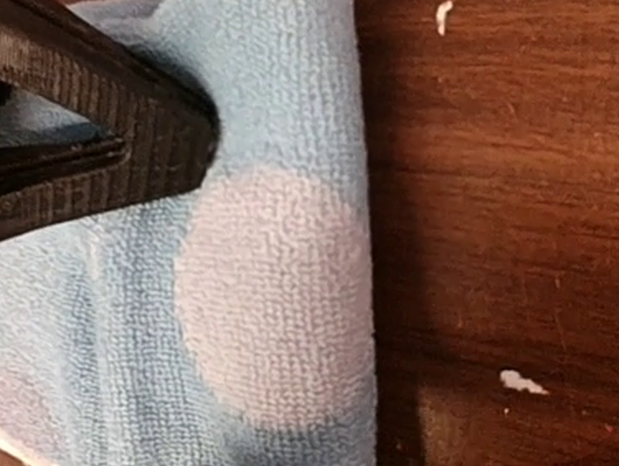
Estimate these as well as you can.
If I'm looking through this camera, how far away is point (x=312, y=96)?
Roughly 8.9 centimetres.

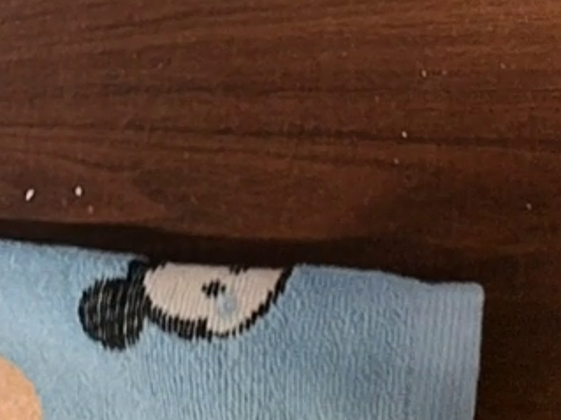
If I'm looking through this camera, how far away is point (x=287, y=296)?
Roughly 13.7 centimetres.

